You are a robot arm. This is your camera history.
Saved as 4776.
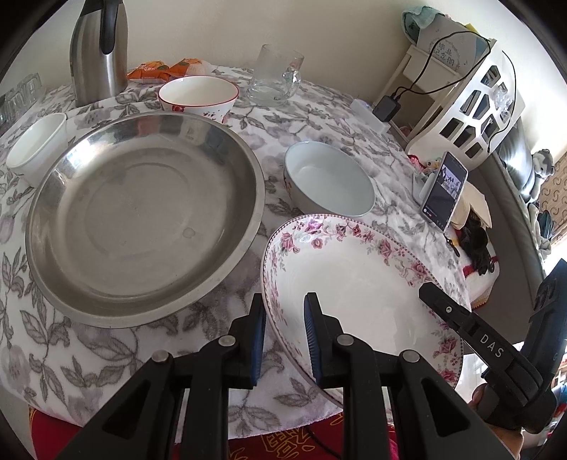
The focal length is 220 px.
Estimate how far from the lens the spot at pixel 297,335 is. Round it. Close to 12 cm.
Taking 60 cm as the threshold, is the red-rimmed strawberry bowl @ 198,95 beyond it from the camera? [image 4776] no
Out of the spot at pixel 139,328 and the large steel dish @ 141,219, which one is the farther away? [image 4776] I think the large steel dish @ 141,219.
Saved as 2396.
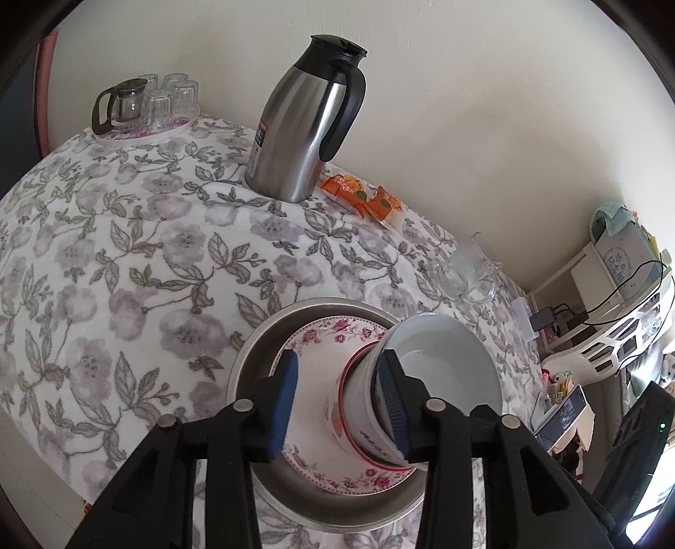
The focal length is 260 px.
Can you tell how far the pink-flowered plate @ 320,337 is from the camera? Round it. The camera is 26 cm from the pink-flowered plate @ 320,337.
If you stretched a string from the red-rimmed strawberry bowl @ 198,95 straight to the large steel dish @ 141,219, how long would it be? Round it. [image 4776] approx 24 cm
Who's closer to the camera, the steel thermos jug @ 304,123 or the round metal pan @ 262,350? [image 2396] The round metal pan sits closer.
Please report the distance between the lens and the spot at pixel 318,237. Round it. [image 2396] Roughly 38 cm.
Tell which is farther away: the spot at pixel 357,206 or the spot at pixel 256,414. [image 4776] The spot at pixel 357,206 sits farther back.
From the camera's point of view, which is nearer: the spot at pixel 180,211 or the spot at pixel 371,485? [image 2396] That's the spot at pixel 371,485.
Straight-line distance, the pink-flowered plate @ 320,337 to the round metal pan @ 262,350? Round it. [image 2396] Close to 7 cm.
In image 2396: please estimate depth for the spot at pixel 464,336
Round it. Somewhere near 19 cm.
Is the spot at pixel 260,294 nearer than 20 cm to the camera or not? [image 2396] no
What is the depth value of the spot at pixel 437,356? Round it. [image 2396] 19 cm or so.
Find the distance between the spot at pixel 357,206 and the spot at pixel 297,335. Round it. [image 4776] ~17 cm
